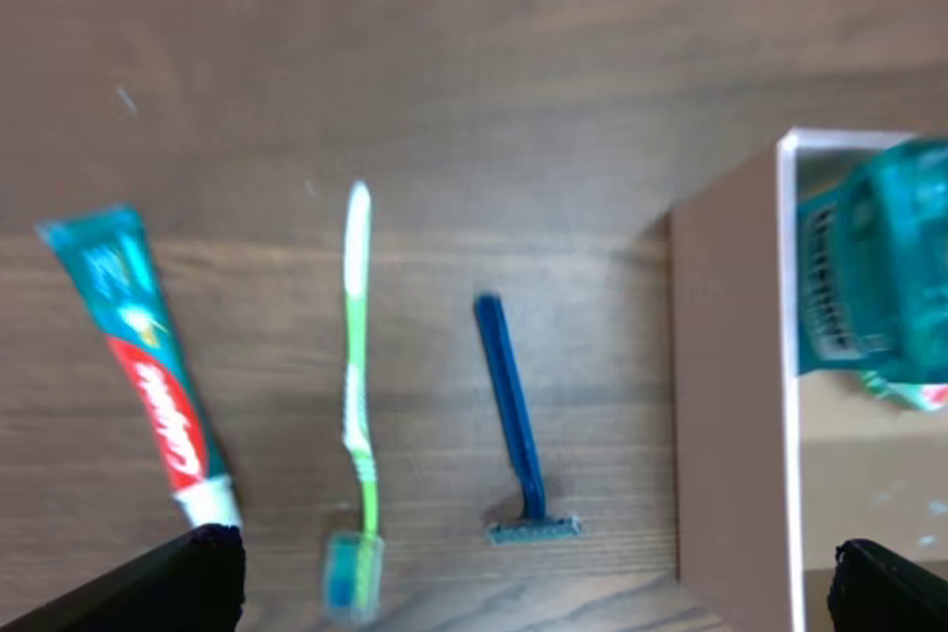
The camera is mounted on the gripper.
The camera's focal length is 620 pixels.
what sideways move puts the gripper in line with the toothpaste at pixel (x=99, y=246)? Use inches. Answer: left: 7.1
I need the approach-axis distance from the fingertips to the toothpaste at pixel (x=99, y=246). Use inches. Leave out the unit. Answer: 6.9
